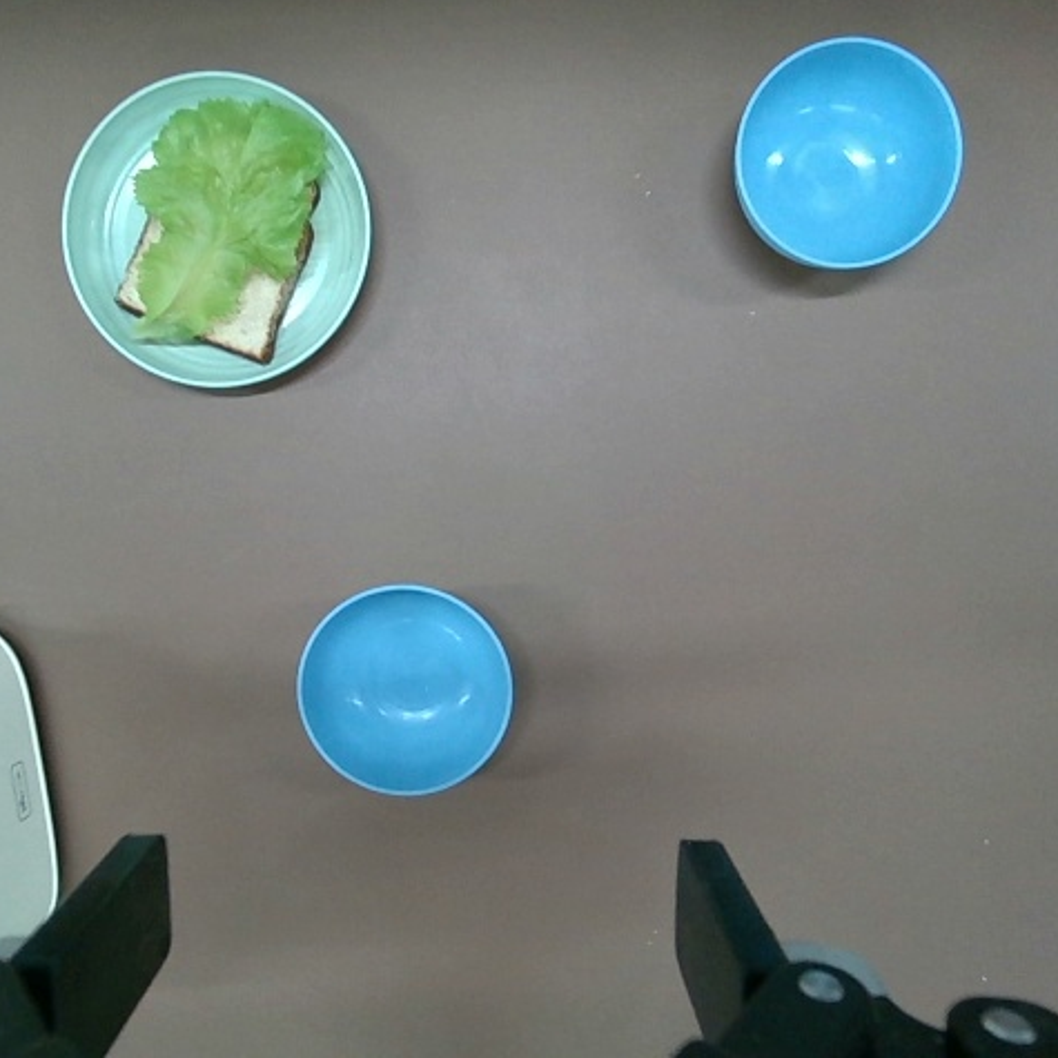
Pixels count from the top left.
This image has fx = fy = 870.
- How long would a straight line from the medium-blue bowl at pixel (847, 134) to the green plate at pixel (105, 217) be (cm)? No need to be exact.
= 48
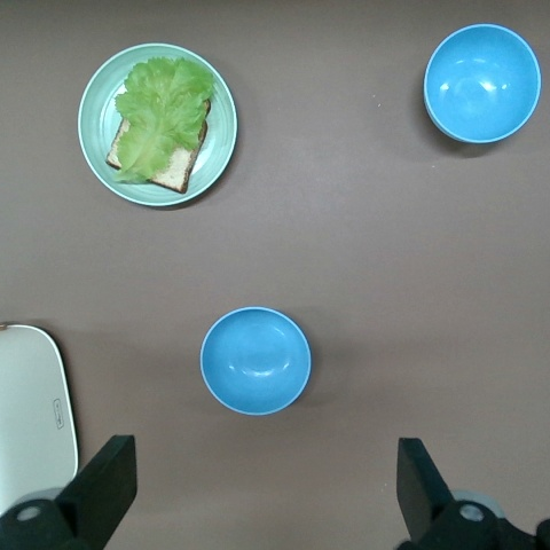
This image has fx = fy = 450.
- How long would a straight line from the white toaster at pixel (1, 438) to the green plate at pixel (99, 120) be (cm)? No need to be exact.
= 38
